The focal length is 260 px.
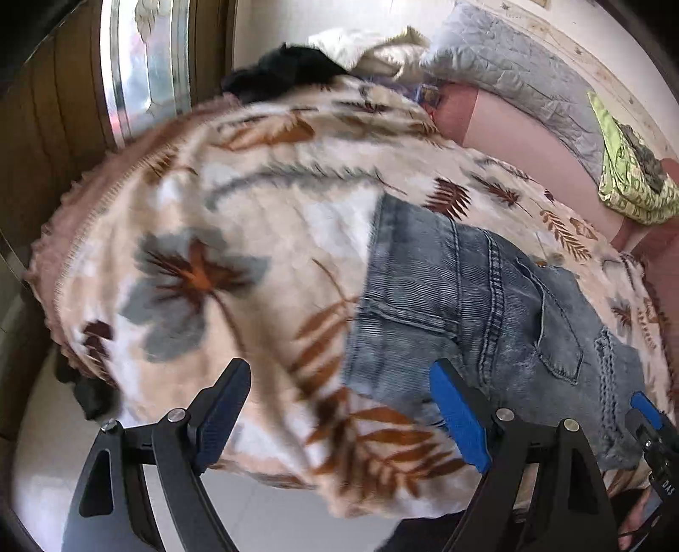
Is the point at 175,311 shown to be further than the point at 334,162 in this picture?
No

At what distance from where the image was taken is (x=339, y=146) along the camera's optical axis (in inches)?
13.34

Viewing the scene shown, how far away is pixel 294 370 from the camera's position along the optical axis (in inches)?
6.18

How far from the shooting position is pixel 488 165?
470 millimetres

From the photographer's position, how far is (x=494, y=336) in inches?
5.93

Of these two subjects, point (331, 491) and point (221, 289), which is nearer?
point (331, 491)

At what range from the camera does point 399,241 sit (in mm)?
189

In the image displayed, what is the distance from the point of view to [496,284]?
0.171 meters

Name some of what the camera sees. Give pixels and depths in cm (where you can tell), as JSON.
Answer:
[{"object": "mirrored door", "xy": [144, 63]}, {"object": "black garment", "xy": [289, 67]}, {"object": "leaf-patterned blanket", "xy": [237, 204], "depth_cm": 23.4}]

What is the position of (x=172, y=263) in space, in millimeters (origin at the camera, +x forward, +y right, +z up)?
(179, -134, 23)

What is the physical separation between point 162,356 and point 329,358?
0.387ft

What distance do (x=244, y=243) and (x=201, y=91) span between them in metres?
1.014

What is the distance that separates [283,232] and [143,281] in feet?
0.419

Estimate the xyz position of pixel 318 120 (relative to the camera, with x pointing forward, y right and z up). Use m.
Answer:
(0.350, -0.032, 0.273)

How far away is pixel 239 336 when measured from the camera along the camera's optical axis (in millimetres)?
142

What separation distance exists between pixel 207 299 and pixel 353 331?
9.2 centimetres

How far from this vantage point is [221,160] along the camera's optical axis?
277mm

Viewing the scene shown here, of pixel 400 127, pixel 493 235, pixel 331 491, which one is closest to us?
pixel 331 491
